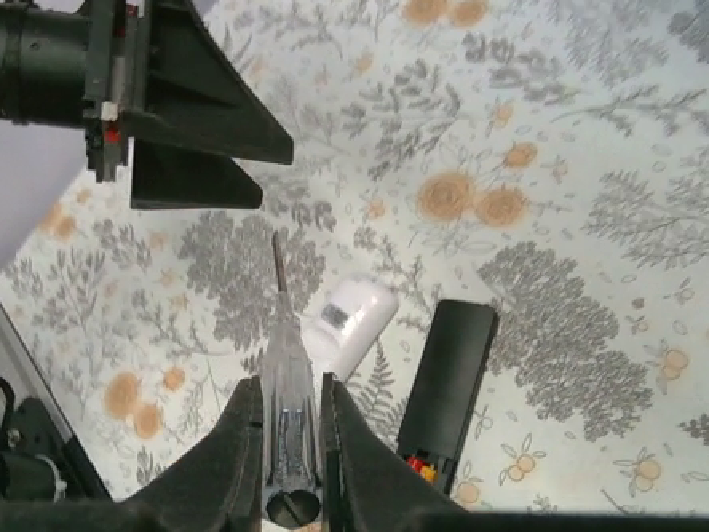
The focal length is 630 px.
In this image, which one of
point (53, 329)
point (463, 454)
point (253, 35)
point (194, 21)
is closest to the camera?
point (194, 21)

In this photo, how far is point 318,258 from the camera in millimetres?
471

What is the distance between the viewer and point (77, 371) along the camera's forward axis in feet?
1.754

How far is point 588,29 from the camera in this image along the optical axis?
451mm

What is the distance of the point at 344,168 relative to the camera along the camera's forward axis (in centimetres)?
49.5

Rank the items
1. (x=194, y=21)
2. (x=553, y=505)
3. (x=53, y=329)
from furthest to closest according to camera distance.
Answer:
(x=53, y=329), (x=553, y=505), (x=194, y=21)

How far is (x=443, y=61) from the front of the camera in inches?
19.53

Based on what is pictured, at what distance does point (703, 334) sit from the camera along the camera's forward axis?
1.115ft

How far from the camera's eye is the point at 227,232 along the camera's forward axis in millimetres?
522

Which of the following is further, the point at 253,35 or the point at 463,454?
the point at 253,35

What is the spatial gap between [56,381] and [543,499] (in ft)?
1.396

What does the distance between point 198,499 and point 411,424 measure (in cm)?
31.0

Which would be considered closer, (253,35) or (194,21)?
(194,21)

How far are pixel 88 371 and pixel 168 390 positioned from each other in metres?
0.099

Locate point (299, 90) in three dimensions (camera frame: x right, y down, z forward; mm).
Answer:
(-49, -152, 554)

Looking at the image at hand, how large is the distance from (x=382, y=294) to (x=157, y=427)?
0.209 metres

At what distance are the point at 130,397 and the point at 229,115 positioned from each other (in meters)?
0.291

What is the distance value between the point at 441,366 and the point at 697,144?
19.6cm

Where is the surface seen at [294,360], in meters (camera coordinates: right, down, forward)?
(-0.014, 0.022, 0.147)

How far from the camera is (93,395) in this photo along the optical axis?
51.5cm

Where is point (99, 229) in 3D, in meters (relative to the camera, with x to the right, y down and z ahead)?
(-0.250, -0.036, 0.601)

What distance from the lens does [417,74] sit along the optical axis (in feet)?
1.647

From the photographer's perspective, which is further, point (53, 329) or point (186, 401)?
point (53, 329)
